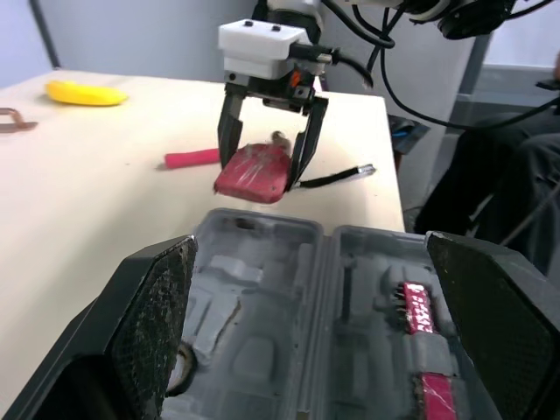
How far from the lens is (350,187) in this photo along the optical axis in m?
0.421

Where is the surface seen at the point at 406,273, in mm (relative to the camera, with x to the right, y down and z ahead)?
(107, 54, 291)

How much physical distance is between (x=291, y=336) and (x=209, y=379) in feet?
0.203

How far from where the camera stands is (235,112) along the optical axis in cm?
30.0

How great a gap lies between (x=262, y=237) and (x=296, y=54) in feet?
0.546

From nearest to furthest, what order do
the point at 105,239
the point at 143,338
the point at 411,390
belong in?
the point at 143,338
the point at 411,390
the point at 105,239

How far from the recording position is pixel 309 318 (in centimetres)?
24.7

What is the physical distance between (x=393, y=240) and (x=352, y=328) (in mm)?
104

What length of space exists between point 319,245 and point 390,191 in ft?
0.517

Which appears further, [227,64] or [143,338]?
[227,64]

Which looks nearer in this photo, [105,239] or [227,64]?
[227,64]

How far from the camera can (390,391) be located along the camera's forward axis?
0.716 ft

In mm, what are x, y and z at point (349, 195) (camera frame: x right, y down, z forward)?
(82, -16, 408)

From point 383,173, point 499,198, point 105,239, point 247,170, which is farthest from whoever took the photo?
point 499,198

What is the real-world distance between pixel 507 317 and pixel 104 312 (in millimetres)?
76

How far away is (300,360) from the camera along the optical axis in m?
0.223

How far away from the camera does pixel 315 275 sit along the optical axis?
0.914 feet

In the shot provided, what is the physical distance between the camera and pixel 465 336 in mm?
83

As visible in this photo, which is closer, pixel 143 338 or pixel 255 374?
pixel 143 338

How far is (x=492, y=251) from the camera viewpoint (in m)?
0.077

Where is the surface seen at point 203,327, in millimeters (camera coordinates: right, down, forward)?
(-55, 85, 247)

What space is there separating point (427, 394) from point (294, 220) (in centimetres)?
18.0

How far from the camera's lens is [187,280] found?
0.093 m
